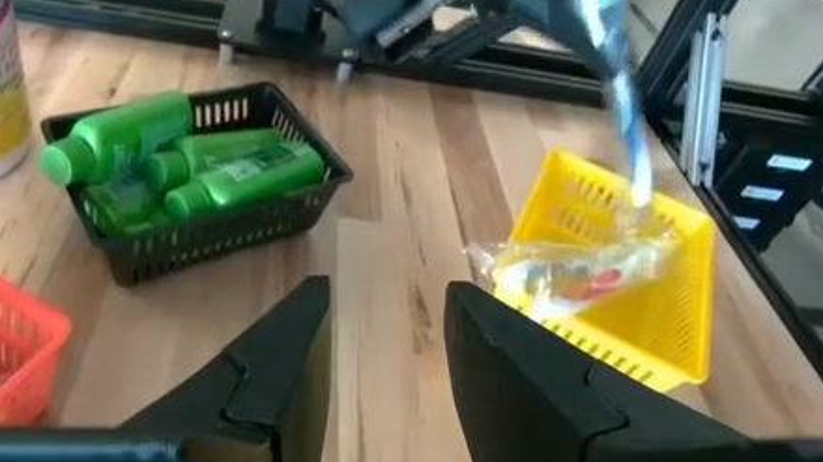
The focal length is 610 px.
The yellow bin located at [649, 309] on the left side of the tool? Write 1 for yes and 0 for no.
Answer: 0
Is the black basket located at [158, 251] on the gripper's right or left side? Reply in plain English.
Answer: From the hand's current position, the black basket located at [158, 251] is to the left.
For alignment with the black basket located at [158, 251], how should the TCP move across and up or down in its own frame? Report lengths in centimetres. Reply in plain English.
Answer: To line the gripper up with the black basket located at [158, 251] in its own frame, it should move 10.7 cm left and 7.7 cm down.
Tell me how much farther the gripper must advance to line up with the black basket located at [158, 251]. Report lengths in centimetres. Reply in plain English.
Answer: Along the tool axis, the black basket located at [158, 251] sits beyond the tool tip by 20.4 cm.
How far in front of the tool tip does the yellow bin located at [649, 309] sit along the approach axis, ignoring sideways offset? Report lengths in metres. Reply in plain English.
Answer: Counting only the direction the gripper points, the yellow bin located at [649, 309] is ahead of the jaw tips by 0.250 m.
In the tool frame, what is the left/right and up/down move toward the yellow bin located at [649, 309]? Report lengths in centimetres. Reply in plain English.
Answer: Aligning the claw with the yellow bin located at [649, 309] in the gripper's own frame takes 19.3 cm right and 13.8 cm down.
